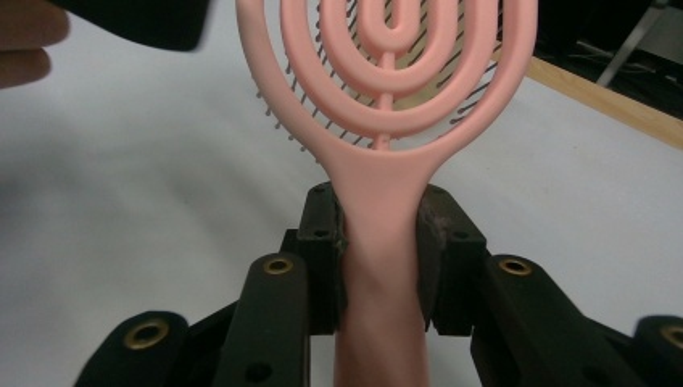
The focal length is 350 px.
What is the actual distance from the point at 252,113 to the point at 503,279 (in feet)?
0.860

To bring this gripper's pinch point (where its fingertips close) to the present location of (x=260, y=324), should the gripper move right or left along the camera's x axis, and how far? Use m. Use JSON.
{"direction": "left", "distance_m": 0.022}

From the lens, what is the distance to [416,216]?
3.51 inches

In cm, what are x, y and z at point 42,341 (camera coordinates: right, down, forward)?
(-14.5, 7.2, 16.9)

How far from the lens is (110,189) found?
231 millimetres

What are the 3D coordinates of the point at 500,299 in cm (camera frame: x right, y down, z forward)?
(2.9, 1.9, 6.3)

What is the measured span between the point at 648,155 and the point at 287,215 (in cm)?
30.2

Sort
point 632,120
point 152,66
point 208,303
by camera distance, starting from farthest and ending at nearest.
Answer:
point 632,120
point 152,66
point 208,303

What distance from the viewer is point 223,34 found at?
14.76 inches

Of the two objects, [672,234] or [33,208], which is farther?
[672,234]

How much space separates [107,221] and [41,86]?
0.583ft

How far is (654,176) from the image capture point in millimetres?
275

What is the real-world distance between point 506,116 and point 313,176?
7.42 inches

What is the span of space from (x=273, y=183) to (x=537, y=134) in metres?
0.227

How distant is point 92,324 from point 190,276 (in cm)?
5.0

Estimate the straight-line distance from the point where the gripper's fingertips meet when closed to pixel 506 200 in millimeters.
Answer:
174

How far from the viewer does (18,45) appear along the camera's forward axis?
0.117 meters

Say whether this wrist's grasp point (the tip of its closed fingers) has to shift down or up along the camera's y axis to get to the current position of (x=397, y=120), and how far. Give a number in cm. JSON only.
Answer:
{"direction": "up", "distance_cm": 2.5}

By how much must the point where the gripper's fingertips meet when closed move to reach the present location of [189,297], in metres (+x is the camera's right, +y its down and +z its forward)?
(-0.091, 0.048, 0.076)

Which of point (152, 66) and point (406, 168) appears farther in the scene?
point (152, 66)

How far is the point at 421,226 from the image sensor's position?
8.6cm

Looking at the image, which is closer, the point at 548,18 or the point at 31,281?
the point at 31,281

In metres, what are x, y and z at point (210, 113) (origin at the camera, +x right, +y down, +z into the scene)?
(-0.107, -0.066, 0.288)

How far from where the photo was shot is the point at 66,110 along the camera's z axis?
0.280m

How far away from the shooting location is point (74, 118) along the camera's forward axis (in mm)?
275

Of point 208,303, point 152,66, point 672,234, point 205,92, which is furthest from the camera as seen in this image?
point 152,66

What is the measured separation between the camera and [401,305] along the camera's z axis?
86mm
